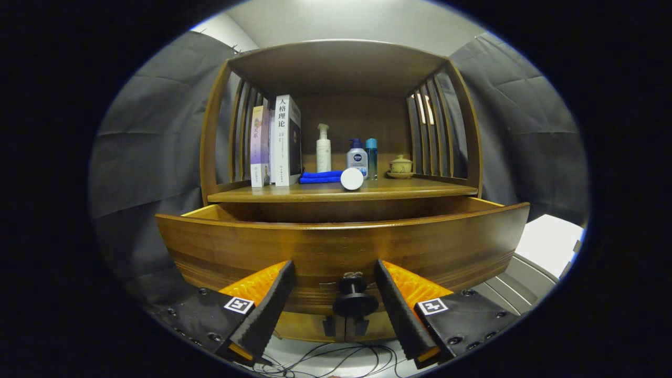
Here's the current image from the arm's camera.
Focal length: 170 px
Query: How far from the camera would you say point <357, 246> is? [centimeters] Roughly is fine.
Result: Approximately 14 cm.
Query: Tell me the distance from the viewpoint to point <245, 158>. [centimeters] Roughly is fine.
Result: Approximately 41 cm.
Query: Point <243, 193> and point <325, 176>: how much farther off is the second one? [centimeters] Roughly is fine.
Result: Approximately 15 cm.
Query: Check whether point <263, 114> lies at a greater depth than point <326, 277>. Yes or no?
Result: Yes.
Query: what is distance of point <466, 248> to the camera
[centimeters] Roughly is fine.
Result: Approximately 15 cm.
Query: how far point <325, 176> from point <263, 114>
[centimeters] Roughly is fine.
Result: Approximately 25 cm.
